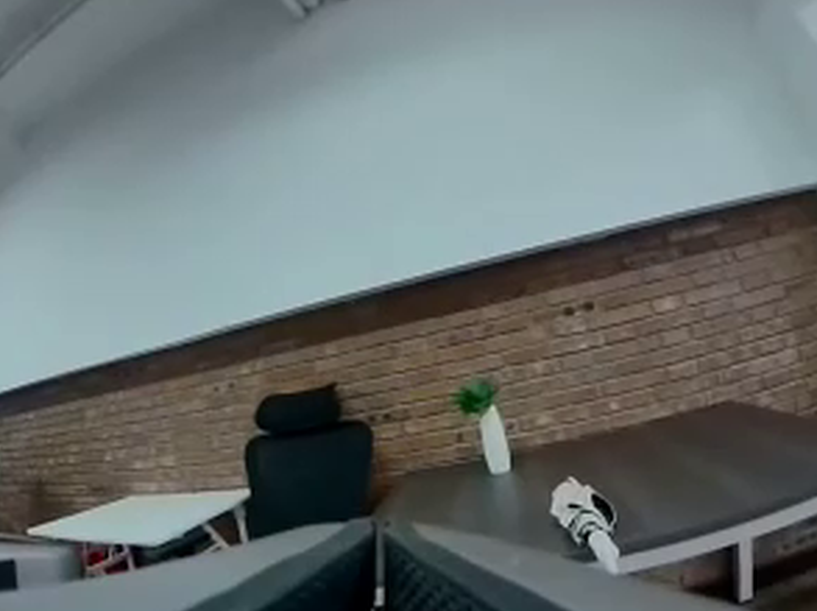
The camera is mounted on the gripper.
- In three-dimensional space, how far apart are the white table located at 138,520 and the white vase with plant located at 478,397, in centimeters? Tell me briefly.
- About 137.6 cm.
